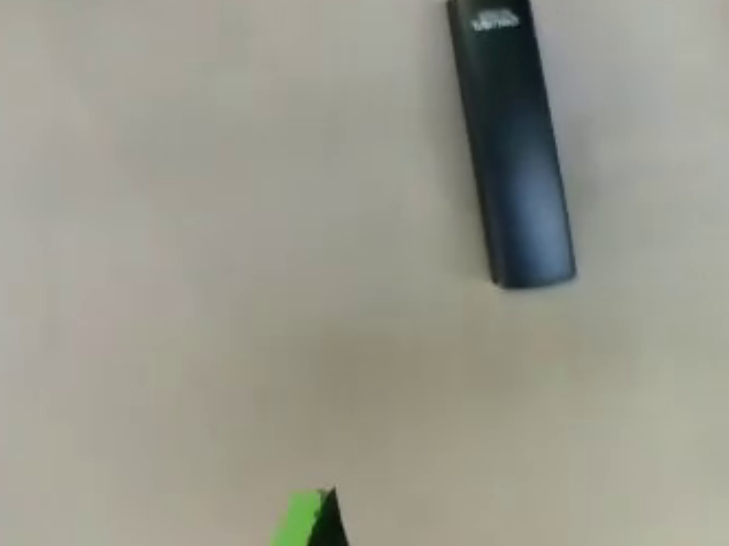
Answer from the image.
point <611, 115> z distance from camera: 315 millimetres
estimated depth of point <330, 178>: 335 millimetres
camera proximity point <668, 33> vs point <464, 514>: point <668, 33>
depth reading for point <242, 294>: 351 millimetres
point <288, 229> camera distance: 341 millimetres
camera depth of point <29, 433>: 382 millimetres
